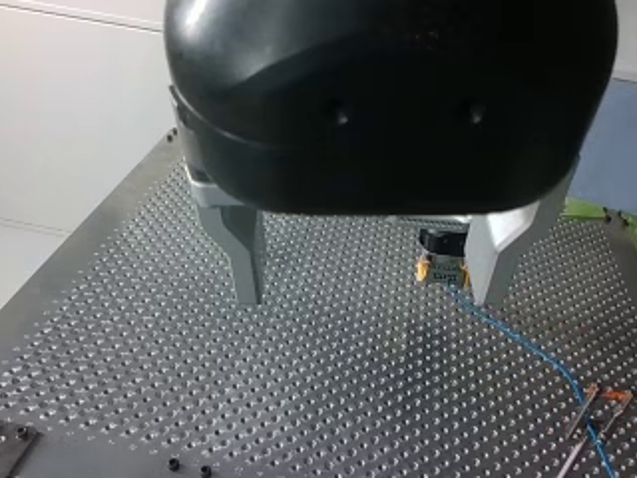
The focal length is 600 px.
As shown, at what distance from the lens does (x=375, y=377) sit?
0.663 meters

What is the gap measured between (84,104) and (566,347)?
146.5 centimetres

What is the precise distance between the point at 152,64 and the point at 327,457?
1318 mm

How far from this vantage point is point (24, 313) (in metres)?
0.682

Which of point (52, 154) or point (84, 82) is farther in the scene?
point (52, 154)

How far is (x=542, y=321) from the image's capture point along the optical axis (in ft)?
2.558

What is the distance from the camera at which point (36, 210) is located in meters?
1.962

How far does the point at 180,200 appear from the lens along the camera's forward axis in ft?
3.009

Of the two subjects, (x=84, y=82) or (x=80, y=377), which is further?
(x=84, y=82)

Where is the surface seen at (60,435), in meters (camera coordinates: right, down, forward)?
(-0.238, 0.181, 0.558)

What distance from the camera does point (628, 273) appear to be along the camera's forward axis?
35.30 inches

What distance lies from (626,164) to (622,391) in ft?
2.057

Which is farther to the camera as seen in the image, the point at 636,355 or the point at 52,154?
the point at 52,154

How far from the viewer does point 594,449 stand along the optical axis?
617 mm

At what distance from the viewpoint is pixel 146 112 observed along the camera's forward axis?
5.573 ft

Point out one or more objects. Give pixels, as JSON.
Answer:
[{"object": "orange-tipped clip", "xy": [612, 395]}]

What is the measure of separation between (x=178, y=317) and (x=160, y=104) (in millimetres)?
1107

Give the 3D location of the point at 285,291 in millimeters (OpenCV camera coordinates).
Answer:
(-42, 67, 768)
